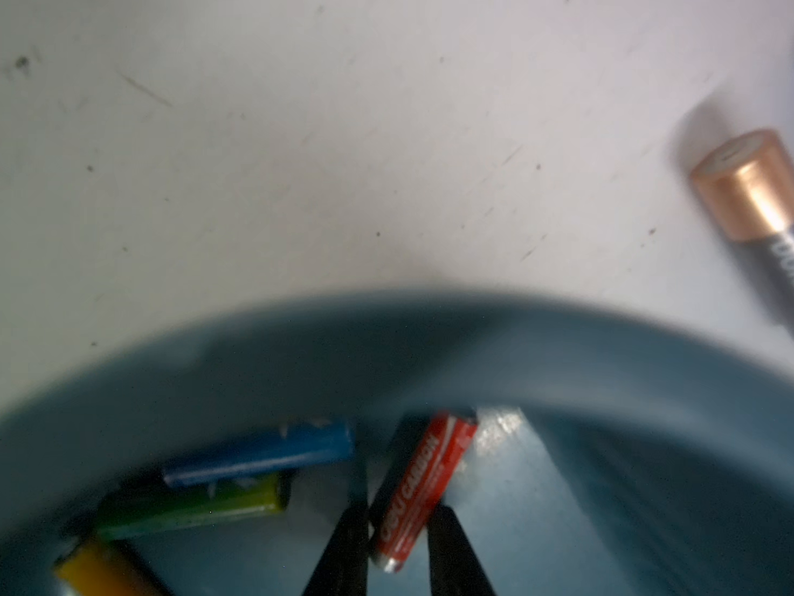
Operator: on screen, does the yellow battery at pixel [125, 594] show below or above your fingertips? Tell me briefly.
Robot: In the frame, the yellow battery at pixel [125, 594] is below the fingertips.
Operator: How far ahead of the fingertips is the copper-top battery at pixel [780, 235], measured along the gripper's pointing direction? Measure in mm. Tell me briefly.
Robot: Close to 11 mm.
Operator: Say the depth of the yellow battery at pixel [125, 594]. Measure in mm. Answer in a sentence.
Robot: Its depth is about 92 mm.
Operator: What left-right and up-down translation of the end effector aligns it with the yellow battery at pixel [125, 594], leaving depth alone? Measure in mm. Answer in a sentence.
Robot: Translate 71 mm to the left and 12 mm down.
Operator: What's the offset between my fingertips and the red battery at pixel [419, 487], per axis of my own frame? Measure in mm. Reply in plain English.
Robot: 4 mm to the right, 14 mm up and 1 mm back, gripper frame.
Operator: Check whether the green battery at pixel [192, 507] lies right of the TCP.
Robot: No
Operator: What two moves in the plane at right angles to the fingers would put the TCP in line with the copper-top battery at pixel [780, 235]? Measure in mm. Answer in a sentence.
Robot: The offset is 77 mm to the right and 69 mm up.
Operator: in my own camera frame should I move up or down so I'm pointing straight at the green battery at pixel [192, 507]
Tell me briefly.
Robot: Up, toward the green battery at pixel [192, 507].
